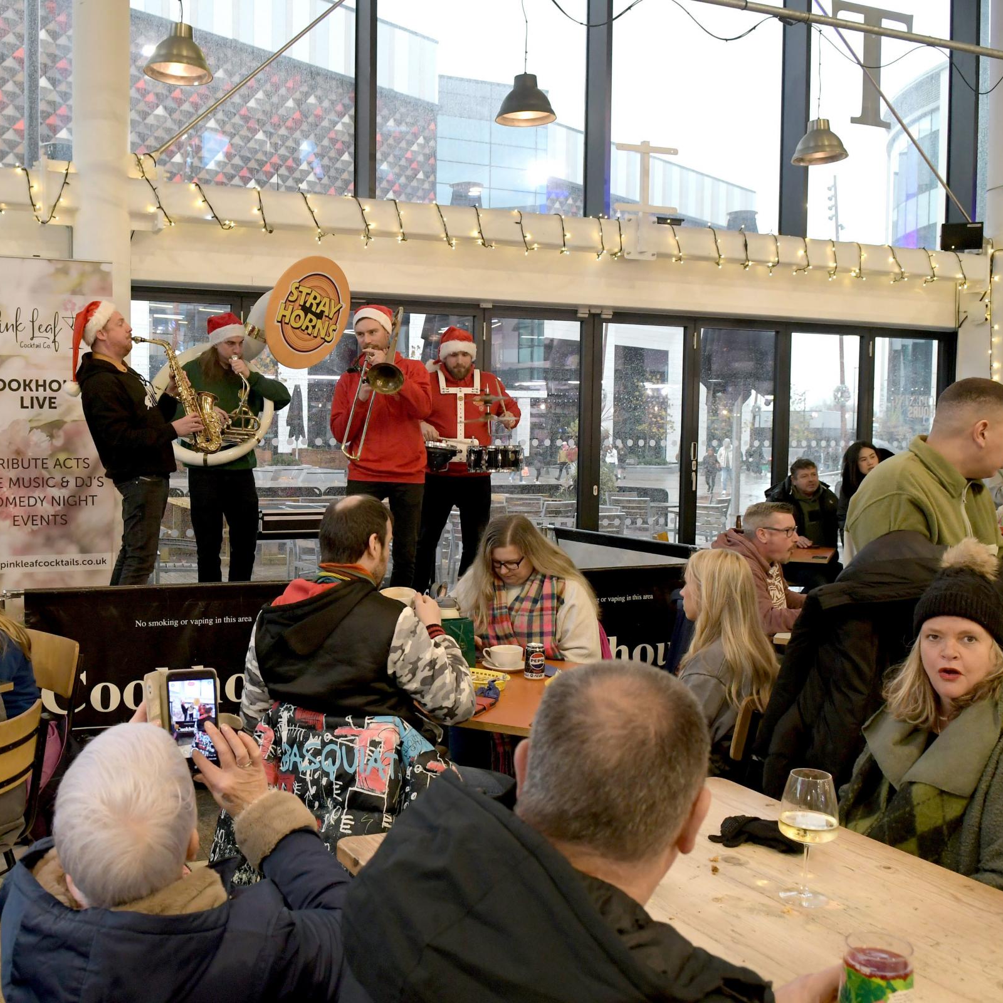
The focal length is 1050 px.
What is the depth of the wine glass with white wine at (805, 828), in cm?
209.0
